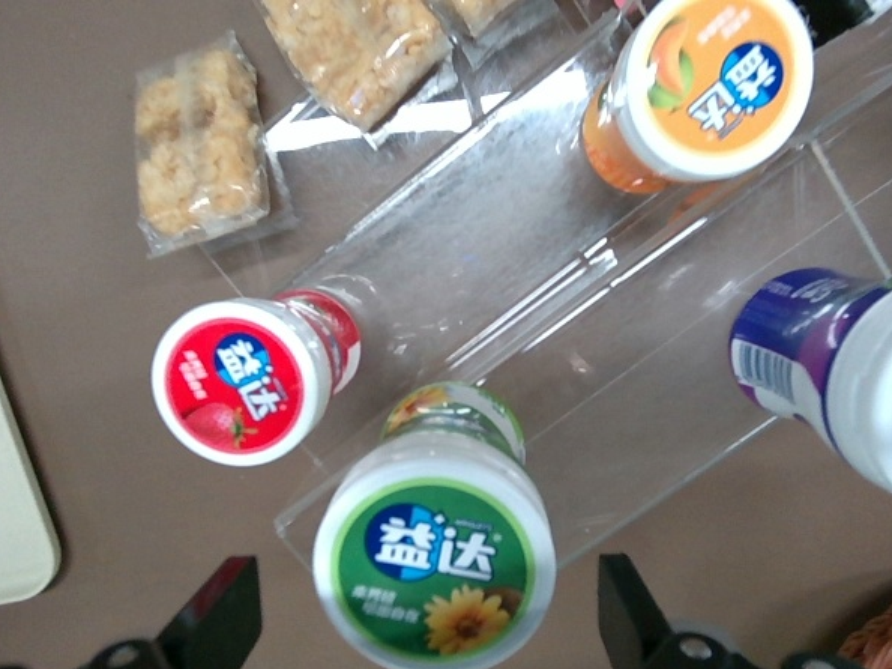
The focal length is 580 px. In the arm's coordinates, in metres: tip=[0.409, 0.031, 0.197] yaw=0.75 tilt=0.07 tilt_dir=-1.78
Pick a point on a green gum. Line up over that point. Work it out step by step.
Green gum: pixel (436, 552)
Where the gripper would land: (434, 560)
Error right in the image ≈ 0.004 m
Error up in the image ≈ 0.016 m
Image right, in the arm's axes = (cos(yaw), sin(yaw)) = (cos(0.75), sin(0.75)) = (0.732, 0.682)
Image up, in the arm's axes = (-sin(yaw), cos(yaw)) = (-0.682, 0.732)
Move = error right * image right + error up * image up = 0.004 * (0.732, 0.682) + 0.016 * (-0.682, 0.732) = (-0.008, 0.014) m
New position = tip + move = (0.409, 0.031) + (-0.008, 0.014) = (0.401, 0.045) m
Distance to move = sqrt((-0.008)^2 + 0.014^2) = 0.016 m
Already lined up (within 0.02 m)? 0.016 < 0.02, so yes
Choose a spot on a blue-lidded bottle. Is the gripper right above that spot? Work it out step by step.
Blue-lidded bottle: pixel (870, 375)
Where the gripper would land: (434, 560)
Error right in the image ≈ 0.099 m
Error up in the image ≈ 0.052 m
Image right, in the arm's axes = (cos(yaw), sin(yaw)) = (cos(0.75), sin(0.75)) = (0.732, 0.682)
Image up, in the arm's axes = (-sin(yaw), cos(yaw)) = (-0.682, 0.732)
Move = error right * image right + error up * image up = 0.099 * (0.732, 0.682) + 0.052 * (-0.682, 0.732) = (0.037, 0.106) m
New position = tip + move = (0.409, 0.031) + (0.037, 0.106) = (0.446, 0.137) m
Distance to move = sqrt(0.037^2 + 0.106^2) = 0.112 m
Lined up (within 0.02 m)? 0.112 >= 0.02, so no
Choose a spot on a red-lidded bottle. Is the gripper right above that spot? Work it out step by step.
Red-lidded bottle: pixel (242, 378)
Where the gripper would land: (434, 560)
Error right in the image ≈ -0.065 m
Error up in the image ≈ 0.044 m
Image right, in the arm's axes = (cos(yaw), sin(yaw)) = (cos(0.75), sin(0.75)) = (0.732, 0.682)
Image up, in the arm's axes = (-sin(yaw), cos(yaw)) = (-0.682, 0.732)
Move = error right * image right + error up * image up = -0.065 * (0.732, 0.682) + 0.044 * (-0.682, 0.732) = (-0.078, -0.012) m
New position = tip + move = (0.409, 0.031) + (-0.078, -0.012) = (0.331, 0.019) m
Distance to move = sqrt((-0.078)^2 + (-0.012)^2) = 0.079 m
Lined up (within 0.02 m)? 0.079 >= 0.02, so no
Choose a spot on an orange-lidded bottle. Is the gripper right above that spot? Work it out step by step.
Orange-lidded bottle: pixel (706, 92)
Where the gripper would land: (434, 560)
Error right in the image ≈ 0.079 m
Error up in the image ≈ 0.126 m
Image right, in the arm's axes = (cos(yaw), sin(yaw)) = (cos(0.75), sin(0.75)) = (0.732, 0.682)
Image up, in the arm's axes = (-sin(yaw), cos(yaw)) = (-0.682, 0.732)
Move = error right * image right + error up * image up = 0.079 * (0.732, 0.682) + 0.126 * (-0.682, 0.732) = (-0.028, 0.146) m
New position = tip + move = (0.409, 0.031) + (-0.028, 0.146) = (0.381, 0.177) m
Distance to move = sqrt((-0.028)^2 + 0.146^2) = 0.149 m
Lined up (within 0.02 m)? 0.149 >= 0.02, so no
